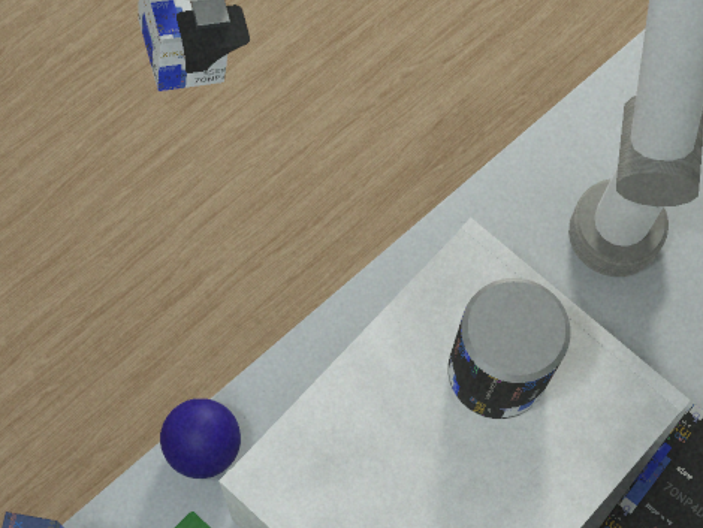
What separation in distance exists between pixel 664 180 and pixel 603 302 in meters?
0.20

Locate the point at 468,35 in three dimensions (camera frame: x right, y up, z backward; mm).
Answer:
(193, 376, -2325)

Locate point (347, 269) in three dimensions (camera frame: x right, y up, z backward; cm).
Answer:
(-0.6, -0.9, -217.9)

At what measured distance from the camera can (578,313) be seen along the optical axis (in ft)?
3.49

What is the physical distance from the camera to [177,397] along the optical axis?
2103 millimetres

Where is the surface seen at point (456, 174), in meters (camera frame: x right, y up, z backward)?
(0.167, 0.142, -2.238)

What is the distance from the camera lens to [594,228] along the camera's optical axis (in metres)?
1.23

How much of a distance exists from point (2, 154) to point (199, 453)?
1.23 m

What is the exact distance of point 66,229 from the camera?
2.19m

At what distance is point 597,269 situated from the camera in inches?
48.96

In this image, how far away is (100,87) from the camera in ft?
7.47

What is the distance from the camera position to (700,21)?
87.3 cm

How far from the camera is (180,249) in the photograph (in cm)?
218.4

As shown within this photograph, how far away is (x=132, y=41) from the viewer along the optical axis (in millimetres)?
2307
